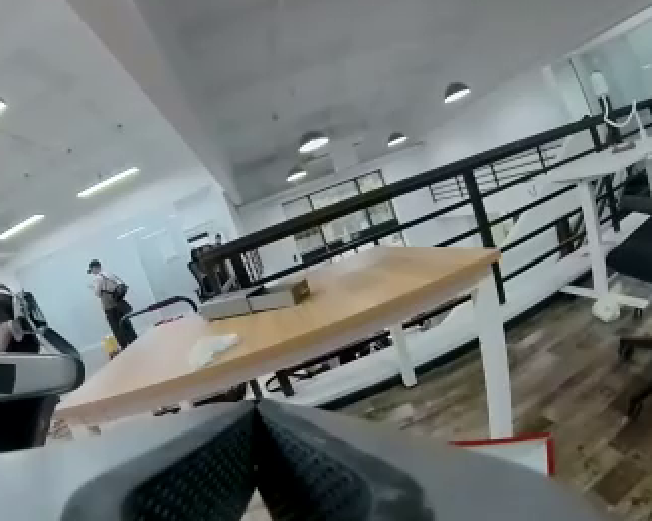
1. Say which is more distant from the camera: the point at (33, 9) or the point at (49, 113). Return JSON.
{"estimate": "point at (49, 113)"}
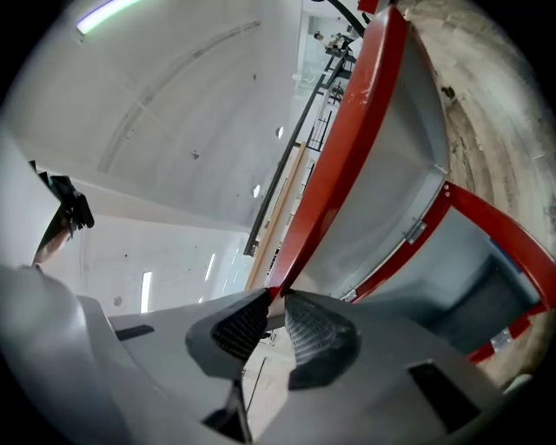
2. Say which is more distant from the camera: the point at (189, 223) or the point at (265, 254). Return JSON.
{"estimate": "point at (189, 223)"}
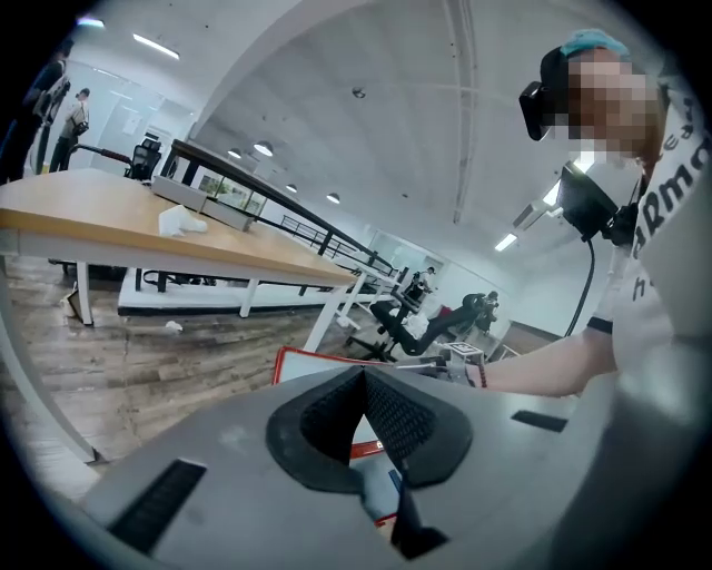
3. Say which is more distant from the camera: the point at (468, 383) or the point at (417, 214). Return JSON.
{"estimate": "point at (417, 214)"}
